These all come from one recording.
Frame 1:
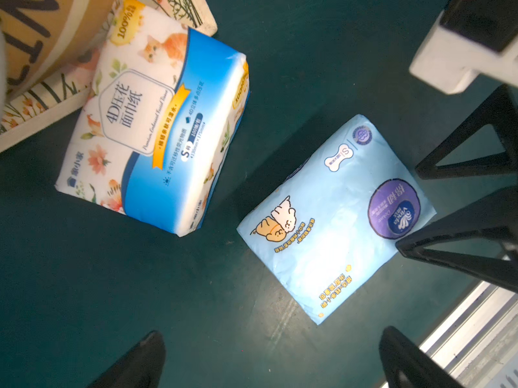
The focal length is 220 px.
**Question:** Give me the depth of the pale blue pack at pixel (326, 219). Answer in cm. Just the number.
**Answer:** 16.3

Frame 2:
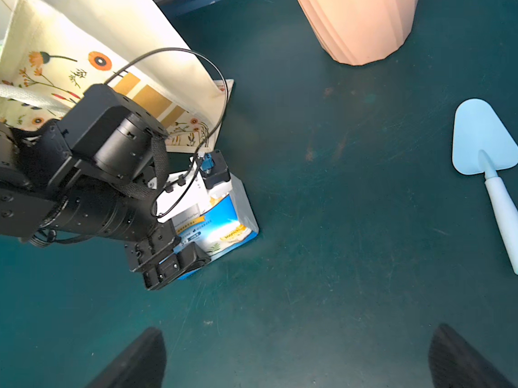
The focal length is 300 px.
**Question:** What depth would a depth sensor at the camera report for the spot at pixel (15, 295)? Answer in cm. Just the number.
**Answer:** 58.7

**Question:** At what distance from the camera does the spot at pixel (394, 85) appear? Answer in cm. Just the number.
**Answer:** 43.0

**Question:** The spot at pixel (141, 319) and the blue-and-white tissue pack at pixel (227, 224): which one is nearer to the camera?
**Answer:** blue-and-white tissue pack at pixel (227, 224)

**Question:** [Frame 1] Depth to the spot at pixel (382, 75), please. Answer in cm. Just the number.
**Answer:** 22.5

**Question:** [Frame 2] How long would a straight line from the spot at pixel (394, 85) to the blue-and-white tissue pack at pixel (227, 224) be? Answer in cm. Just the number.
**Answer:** 31.0

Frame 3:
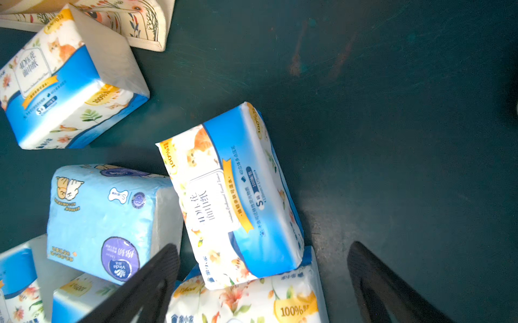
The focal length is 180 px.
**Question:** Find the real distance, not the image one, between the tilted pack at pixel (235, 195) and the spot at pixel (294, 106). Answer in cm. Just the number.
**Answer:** 11.9

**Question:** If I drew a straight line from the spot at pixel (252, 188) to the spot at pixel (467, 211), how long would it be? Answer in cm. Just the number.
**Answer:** 20.8

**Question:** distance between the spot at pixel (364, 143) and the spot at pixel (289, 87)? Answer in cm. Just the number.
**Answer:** 9.9

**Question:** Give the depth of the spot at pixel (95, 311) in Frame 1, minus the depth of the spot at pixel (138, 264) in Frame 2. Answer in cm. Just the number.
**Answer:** -14.8

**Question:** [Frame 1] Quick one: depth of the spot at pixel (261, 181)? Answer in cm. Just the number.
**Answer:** 22.1

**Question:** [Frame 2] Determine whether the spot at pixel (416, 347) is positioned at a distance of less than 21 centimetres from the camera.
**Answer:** No

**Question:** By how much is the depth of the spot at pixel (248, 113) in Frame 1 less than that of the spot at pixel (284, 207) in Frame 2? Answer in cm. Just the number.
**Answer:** 21.9

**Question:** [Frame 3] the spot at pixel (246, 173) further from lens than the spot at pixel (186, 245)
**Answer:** No

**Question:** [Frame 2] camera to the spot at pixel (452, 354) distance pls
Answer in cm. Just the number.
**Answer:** 7.9

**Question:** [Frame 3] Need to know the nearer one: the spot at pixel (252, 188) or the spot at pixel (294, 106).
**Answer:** spot at pixel (252, 188)

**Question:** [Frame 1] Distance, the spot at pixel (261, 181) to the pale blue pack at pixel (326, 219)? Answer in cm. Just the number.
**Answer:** 8.2

